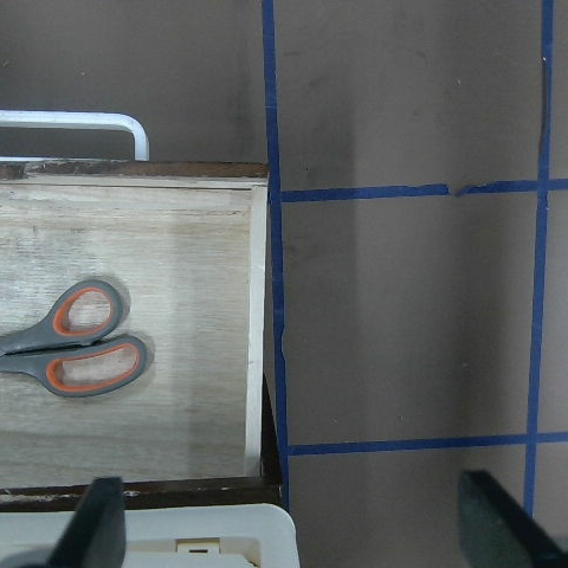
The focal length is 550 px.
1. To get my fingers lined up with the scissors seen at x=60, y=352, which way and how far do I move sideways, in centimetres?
left 13.9
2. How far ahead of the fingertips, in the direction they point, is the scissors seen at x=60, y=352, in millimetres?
209
